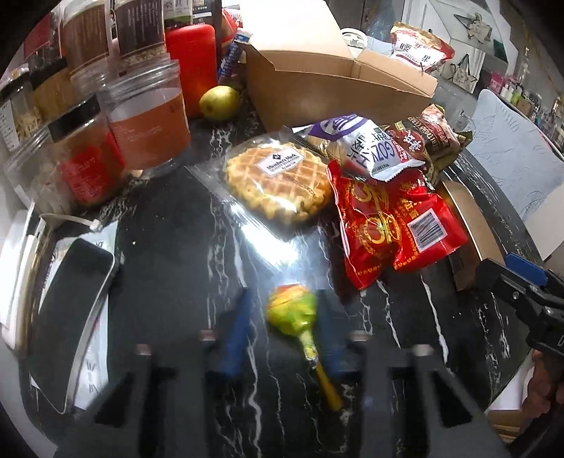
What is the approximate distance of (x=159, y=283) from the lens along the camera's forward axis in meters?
0.13

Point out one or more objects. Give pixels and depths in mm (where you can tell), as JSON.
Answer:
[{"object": "phone", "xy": [69, 310]}, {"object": "yellow-green fruit", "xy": [219, 102], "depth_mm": 230}, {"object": "wrapped waffle", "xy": [279, 181], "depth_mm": 153}, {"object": "red canister", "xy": [192, 67], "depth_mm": 208}, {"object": "red snack bag", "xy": [391, 222], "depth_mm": 129}]

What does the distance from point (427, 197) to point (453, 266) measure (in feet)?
0.21

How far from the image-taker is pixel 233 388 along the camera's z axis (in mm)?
96

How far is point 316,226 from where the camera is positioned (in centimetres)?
16.5

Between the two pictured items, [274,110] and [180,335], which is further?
[274,110]

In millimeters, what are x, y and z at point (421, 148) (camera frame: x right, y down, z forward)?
(118, -76, 143)

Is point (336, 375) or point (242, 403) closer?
point (336, 375)

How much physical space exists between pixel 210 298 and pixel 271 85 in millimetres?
202

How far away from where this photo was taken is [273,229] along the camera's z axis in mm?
146

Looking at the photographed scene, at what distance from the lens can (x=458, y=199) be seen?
14.5 centimetres

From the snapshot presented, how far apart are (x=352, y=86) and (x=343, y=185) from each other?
13.5cm

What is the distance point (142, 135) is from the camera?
15.1cm

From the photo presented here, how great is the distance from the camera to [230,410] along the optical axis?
8.8cm

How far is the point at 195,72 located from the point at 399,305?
35.3 centimetres

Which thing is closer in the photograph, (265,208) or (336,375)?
(336,375)

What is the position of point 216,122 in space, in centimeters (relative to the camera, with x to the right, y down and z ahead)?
(-9.0, -16.2, 26.3)

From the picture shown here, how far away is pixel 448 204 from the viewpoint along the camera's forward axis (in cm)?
14.7
